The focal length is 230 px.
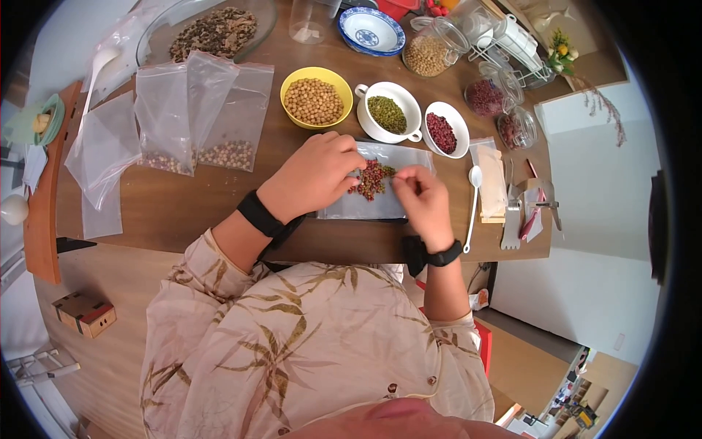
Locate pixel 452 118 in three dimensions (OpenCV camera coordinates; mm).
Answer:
(271, -231, 378)

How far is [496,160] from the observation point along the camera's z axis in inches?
17.07

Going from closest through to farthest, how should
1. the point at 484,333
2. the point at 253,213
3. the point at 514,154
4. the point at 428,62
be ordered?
the point at 253,213 → the point at 428,62 → the point at 514,154 → the point at 484,333

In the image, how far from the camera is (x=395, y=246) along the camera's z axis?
16.52 inches

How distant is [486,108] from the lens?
1.292 ft

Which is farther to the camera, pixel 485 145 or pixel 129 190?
pixel 485 145

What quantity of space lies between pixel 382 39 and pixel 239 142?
38.5cm

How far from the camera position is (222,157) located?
330 mm

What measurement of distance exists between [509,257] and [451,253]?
1.312 feet

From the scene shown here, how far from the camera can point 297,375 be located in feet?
0.629

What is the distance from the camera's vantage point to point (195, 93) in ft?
0.763

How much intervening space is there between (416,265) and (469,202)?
229mm

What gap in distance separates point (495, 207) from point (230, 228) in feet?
1.870

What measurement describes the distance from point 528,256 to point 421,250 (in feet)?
1.784

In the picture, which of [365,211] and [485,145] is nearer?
[365,211]

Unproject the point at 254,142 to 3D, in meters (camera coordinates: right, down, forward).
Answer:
(-0.116, -0.141, 0.343)

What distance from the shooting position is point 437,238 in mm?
313

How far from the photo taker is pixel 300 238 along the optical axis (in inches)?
14.88

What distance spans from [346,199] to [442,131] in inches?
10.12

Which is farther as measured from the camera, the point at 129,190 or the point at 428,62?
the point at 428,62

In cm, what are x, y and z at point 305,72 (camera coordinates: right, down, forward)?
(-3.4, -27.7, 33.1)

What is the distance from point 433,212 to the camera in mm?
311

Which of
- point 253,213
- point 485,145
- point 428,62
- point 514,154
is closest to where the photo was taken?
point 253,213
